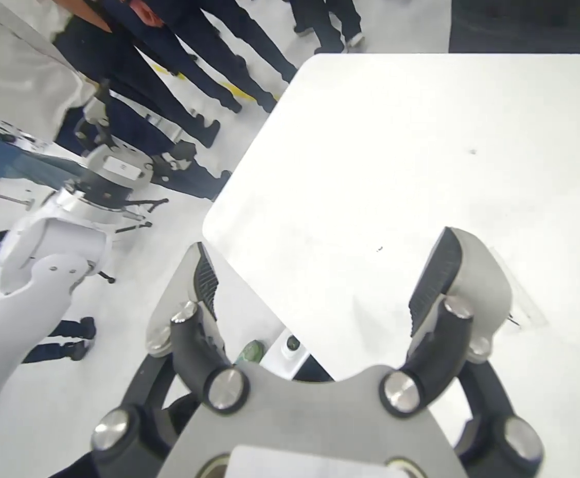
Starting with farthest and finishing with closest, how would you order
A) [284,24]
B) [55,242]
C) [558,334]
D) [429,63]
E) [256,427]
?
[284,24]
[429,63]
[55,242]
[558,334]
[256,427]

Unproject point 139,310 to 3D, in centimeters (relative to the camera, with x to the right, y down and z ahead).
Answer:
(-119.4, 56.8, 205.6)

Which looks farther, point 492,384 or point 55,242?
point 55,242

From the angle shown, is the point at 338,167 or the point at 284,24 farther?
the point at 284,24

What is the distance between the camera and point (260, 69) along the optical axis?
83.80 inches

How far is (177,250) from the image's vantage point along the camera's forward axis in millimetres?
2022

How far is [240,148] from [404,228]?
1835mm

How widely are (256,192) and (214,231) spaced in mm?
159

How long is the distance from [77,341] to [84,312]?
29.8cm

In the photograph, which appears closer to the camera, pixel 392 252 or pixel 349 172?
pixel 392 252

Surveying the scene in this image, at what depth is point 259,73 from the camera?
2118mm

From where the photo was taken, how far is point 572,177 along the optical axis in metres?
0.246

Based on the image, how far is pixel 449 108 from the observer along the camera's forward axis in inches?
14.06

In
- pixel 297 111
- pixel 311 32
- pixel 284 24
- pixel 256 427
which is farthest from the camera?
pixel 284 24

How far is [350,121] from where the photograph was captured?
0.477 metres

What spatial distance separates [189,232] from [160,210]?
0.590 metres

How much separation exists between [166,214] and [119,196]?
2.124 m

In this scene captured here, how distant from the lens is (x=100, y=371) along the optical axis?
2.100 m

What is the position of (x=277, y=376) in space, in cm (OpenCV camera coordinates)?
(-0.3, 3.6, 6.3)

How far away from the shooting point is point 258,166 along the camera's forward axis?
24.20 inches

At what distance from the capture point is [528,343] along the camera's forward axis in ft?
0.782

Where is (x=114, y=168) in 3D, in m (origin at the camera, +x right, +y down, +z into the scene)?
(-0.232, -0.097, 0.335)

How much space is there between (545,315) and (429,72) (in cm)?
43.9
